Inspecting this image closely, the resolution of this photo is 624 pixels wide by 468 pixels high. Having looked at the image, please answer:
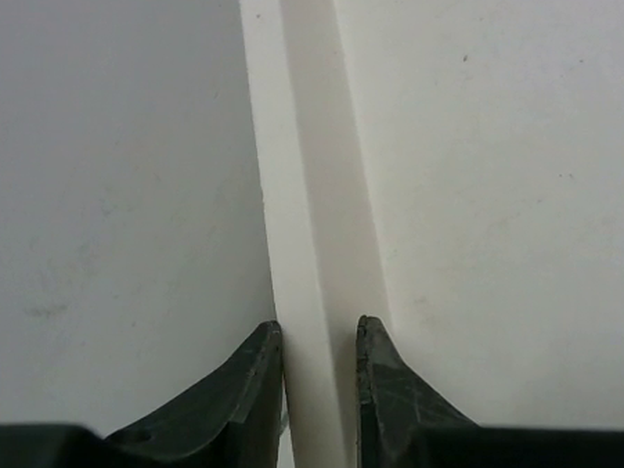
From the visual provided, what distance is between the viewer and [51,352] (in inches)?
14.36

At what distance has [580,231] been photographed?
14.4 centimetres

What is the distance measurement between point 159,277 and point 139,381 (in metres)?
0.10

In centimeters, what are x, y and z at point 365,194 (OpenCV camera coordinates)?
(1.8, -1.3, 18.0)

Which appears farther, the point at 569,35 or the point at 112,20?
the point at 112,20

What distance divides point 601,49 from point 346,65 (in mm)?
84

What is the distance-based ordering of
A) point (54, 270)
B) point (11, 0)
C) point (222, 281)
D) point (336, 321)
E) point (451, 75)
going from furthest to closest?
point (222, 281)
point (54, 270)
point (11, 0)
point (451, 75)
point (336, 321)

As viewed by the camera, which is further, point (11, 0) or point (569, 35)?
point (11, 0)

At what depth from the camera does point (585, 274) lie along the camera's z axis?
140mm

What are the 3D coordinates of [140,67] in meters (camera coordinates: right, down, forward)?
(-0.097, -0.094, 0.315)

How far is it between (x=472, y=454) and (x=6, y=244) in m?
0.33

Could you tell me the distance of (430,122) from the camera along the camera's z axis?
176 mm

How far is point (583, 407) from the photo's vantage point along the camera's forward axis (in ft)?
0.43

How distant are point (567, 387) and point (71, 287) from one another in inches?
12.30

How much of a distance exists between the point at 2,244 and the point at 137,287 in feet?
0.34

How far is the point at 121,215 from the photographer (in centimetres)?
35.4

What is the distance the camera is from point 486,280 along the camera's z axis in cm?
15.4

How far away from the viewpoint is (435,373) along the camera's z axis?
0.15 metres

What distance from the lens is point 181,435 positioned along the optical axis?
73 millimetres

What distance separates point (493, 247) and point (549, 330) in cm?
2.9

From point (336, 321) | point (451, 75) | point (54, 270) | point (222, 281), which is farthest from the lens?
point (222, 281)

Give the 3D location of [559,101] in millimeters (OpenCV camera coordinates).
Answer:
(72, -39, 155)

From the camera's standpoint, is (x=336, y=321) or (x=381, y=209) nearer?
(x=336, y=321)
